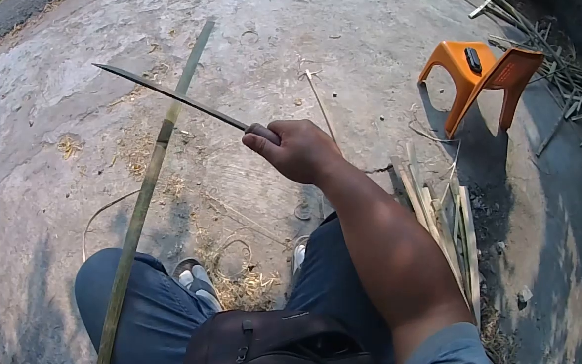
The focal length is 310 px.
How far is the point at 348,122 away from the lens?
0.99m

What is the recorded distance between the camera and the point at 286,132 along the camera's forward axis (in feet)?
1.33

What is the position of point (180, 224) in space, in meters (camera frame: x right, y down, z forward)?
(-0.314, 0.118, 0.819)

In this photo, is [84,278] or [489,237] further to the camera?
[489,237]

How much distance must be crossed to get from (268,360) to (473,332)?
222 mm

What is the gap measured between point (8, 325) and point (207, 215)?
82.2cm

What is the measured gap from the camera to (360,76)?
3.555ft

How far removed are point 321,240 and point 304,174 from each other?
11.5cm

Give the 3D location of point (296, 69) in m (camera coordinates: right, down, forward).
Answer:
(0.033, -0.415, 1.078)

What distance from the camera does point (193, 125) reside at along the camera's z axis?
0.96m

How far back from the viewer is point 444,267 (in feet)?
1.02

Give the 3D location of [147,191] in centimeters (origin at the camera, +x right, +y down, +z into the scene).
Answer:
(-20.7, 1.0, 40.5)

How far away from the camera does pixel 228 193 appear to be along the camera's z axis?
865 mm

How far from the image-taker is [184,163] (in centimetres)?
89.8

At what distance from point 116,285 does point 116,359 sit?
0.12 m

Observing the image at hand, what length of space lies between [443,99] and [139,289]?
116.3cm

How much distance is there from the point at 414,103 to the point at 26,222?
145.8 cm

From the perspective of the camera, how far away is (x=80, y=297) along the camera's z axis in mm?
358

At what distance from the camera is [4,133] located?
0.91 meters
